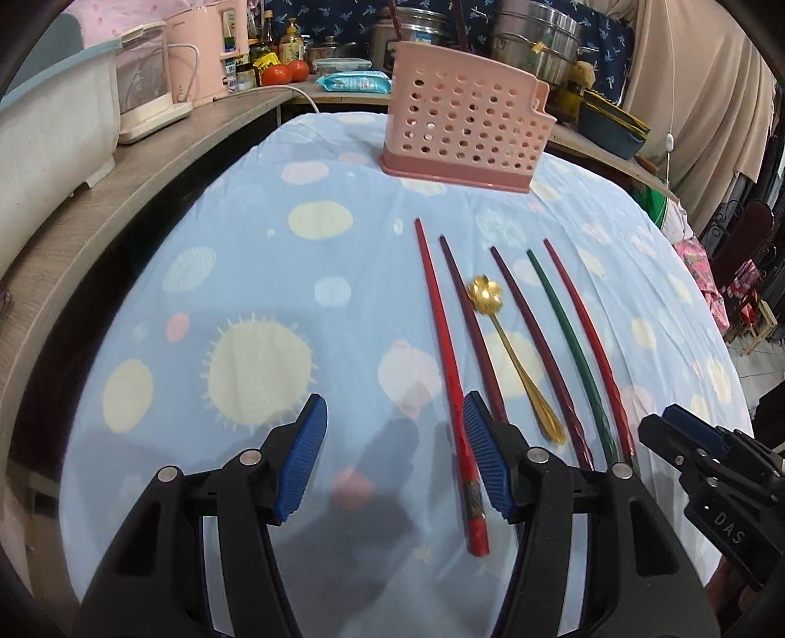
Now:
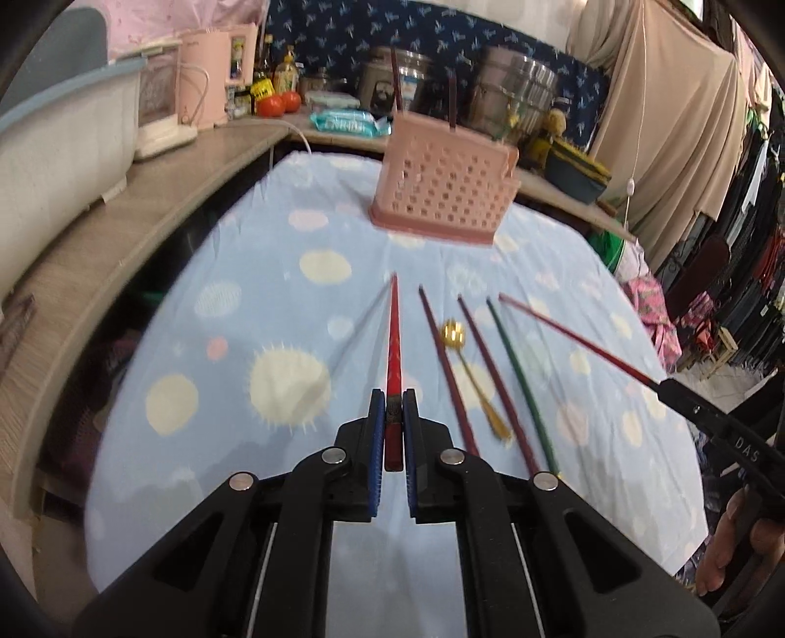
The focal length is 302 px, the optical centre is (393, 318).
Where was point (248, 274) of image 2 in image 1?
[228, 236]
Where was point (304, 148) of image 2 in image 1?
[312, 110]
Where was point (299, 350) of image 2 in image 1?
[274, 323]
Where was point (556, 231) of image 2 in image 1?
[598, 183]
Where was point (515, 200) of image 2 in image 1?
[550, 154]
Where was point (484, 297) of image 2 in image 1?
[523, 249]
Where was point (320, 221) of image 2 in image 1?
[319, 172]
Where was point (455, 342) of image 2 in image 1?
[487, 304]
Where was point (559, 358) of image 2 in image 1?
[620, 328]
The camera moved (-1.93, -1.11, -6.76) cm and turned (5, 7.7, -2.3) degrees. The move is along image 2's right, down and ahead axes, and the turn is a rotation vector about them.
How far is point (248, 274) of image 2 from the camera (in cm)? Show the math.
In image 1: (228, 236)
Lens distortion: too large to triangulate
Depth ≈ 26.2 cm
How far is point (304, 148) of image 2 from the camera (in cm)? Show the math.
In image 1: (312, 110)
Lens distortion: too large to triangulate
Depth ≈ 59.0 cm
